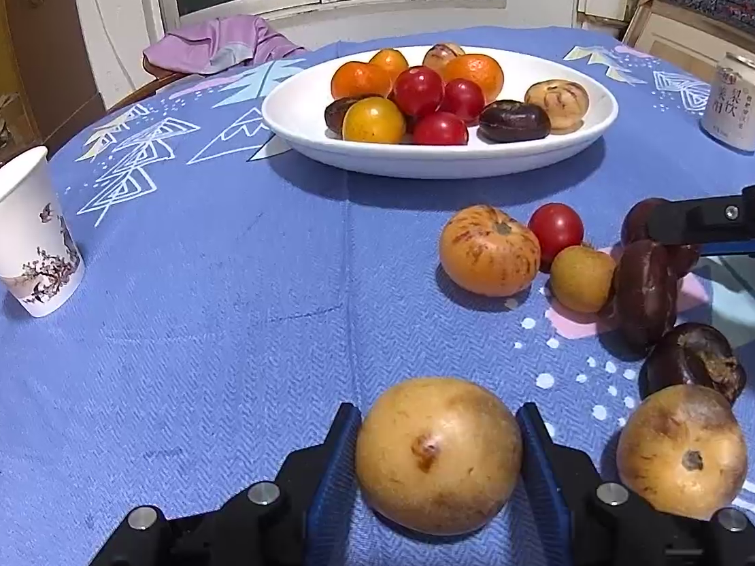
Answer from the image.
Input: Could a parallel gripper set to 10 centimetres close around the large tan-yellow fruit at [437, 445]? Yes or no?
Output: Yes
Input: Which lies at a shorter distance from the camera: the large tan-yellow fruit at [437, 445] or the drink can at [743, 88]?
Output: The large tan-yellow fruit
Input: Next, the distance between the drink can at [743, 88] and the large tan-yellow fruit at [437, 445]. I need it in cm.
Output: About 40.1 centimetres
